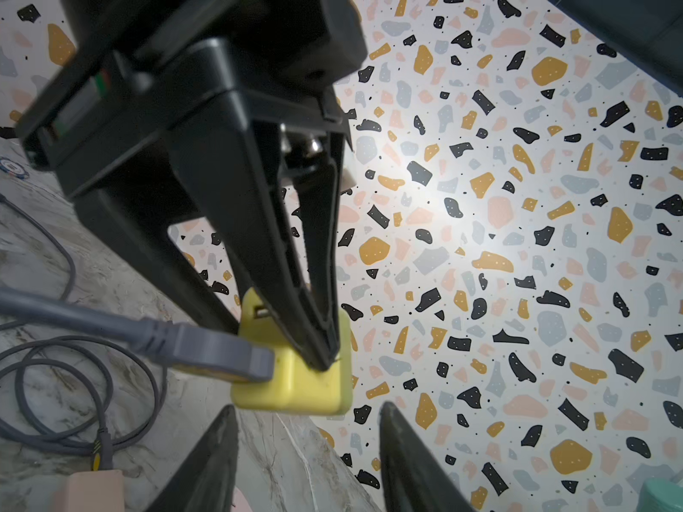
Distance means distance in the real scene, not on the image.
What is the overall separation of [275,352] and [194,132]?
61 millimetres

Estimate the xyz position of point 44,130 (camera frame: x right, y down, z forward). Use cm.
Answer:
(-8.0, -3.2, 6.8)

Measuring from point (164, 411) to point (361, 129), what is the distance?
2.024 feet

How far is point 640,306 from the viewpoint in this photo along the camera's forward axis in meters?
0.608

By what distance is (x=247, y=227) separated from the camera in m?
0.063

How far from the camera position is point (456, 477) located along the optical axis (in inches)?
23.44

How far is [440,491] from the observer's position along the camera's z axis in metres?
0.064

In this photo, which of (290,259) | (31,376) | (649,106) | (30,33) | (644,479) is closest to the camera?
(290,259)

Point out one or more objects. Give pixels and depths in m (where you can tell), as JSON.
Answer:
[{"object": "grey cable", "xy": [84, 313]}, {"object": "yellow charger block", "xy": [296, 389], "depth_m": 0.085}]

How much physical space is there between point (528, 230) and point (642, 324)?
24.6 centimetres

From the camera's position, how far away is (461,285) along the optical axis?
2.080 feet

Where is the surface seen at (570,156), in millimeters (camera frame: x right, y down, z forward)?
(460, -190, 641)

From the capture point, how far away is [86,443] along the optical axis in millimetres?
227

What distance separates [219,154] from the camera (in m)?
0.054

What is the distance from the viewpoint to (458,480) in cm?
59.5

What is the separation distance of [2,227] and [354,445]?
67.1 cm

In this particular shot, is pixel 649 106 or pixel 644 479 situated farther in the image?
pixel 649 106

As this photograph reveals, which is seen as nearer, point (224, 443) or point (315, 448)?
point (224, 443)
